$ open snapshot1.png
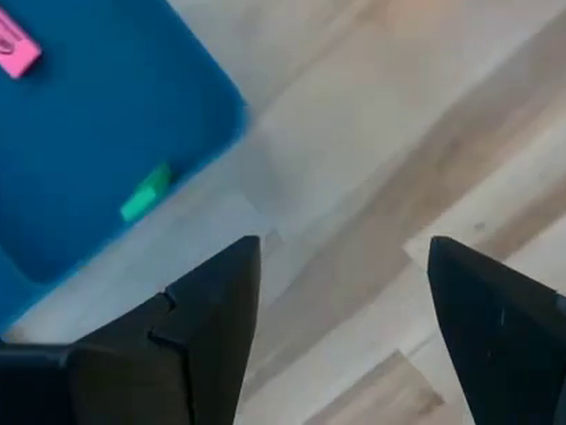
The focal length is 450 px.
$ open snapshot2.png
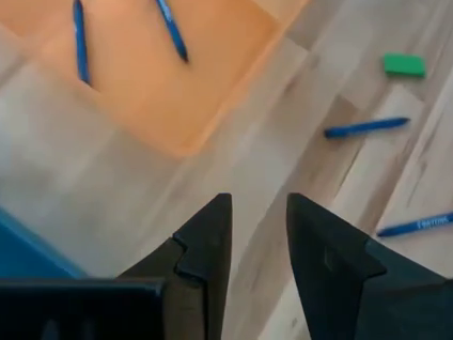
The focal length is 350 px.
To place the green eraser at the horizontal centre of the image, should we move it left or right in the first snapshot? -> Right
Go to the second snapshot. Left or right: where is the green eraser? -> Right
